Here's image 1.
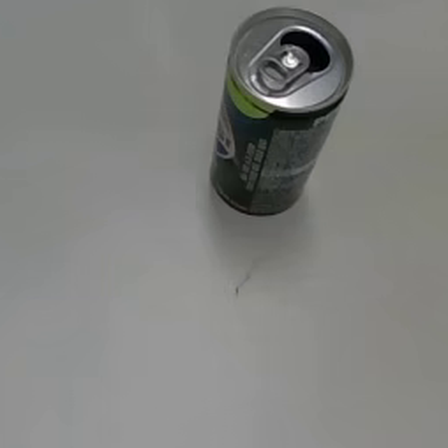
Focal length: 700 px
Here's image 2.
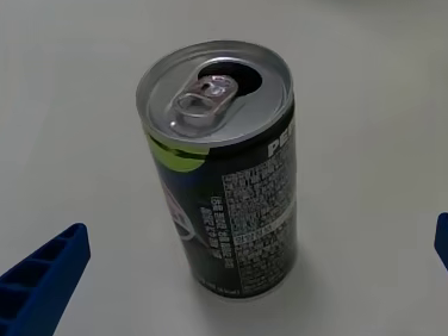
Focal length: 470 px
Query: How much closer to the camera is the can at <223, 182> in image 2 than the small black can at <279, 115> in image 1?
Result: 13.1cm
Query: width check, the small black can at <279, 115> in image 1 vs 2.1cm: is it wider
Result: Yes
